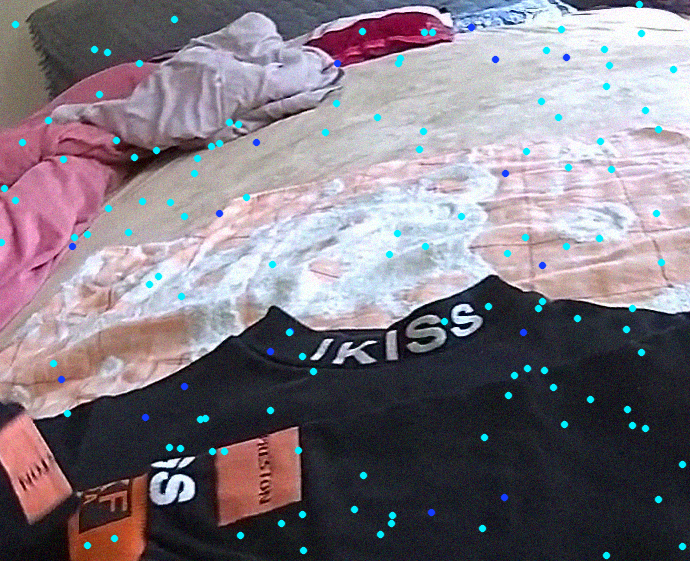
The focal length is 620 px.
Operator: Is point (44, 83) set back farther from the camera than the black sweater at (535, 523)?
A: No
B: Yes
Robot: B
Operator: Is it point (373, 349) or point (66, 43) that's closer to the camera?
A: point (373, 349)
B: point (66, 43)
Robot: A
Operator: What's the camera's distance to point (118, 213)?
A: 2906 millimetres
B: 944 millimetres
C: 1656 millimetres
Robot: B
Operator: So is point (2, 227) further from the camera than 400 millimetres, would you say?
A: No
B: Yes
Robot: B
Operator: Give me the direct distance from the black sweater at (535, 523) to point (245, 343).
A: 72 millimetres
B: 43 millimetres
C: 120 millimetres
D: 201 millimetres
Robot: D
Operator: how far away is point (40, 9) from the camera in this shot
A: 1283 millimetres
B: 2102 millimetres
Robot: B
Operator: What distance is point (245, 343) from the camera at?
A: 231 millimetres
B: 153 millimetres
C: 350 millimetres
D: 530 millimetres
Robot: C
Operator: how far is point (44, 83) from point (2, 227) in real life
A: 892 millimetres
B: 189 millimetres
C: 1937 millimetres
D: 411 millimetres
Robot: C
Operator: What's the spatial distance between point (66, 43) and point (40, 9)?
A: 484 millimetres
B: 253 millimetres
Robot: B
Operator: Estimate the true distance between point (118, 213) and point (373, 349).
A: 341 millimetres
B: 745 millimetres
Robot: B
